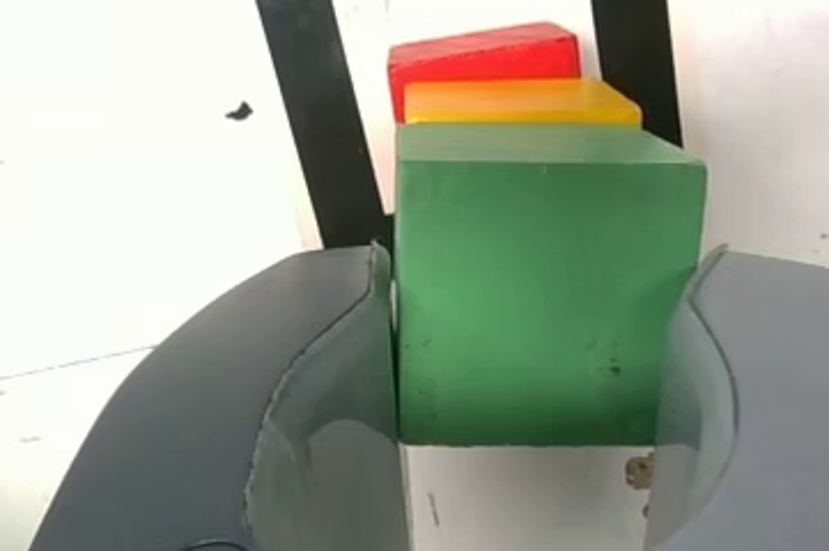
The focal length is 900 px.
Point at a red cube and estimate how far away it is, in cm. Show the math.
Position in the image: (540, 51)
Endpoints: (392, 86), (574, 39)
Span in the image = sqrt((574 - 392)^2 + (86 - 39)^2) = 188 px
True span ≈ 3.8 cm
Depth = focal length * true span / span in the image = 900 * 3.8 / 188 = 18.2 cm
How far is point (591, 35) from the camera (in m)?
0.220
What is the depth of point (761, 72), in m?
0.223
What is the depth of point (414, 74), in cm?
18.4
